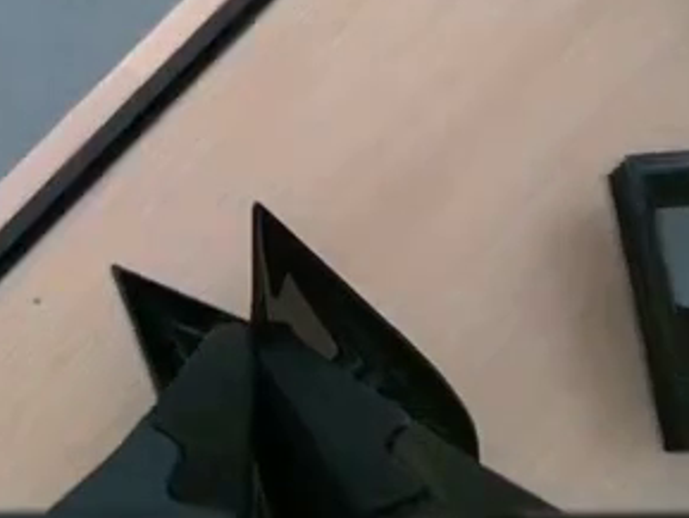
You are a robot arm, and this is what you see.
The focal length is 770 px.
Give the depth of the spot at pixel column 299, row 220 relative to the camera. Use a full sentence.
From the lens, the spot at pixel column 299, row 220 is about 192 mm away.
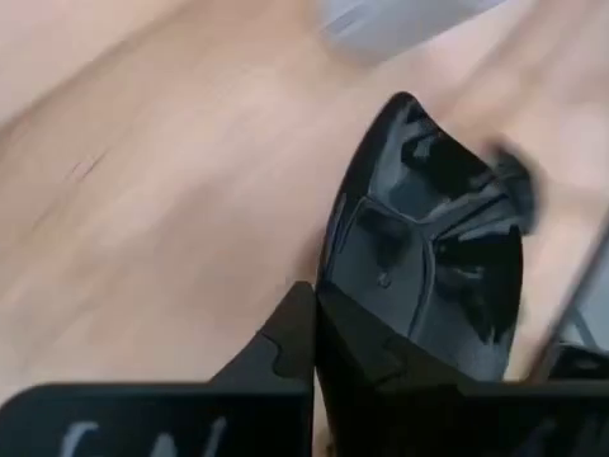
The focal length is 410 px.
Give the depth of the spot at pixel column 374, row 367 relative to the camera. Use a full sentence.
From the lens, the spot at pixel column 374, row 367 is about 64 mm away.
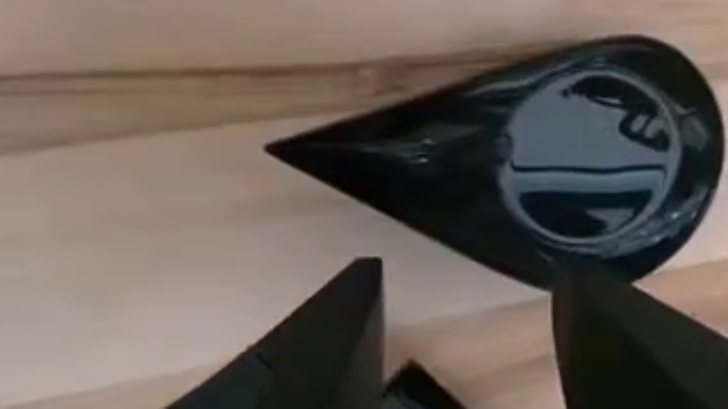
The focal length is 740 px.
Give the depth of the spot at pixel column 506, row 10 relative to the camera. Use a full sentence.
From the lens, the spot at pixel column 506, row 10 is about 134 mm away.
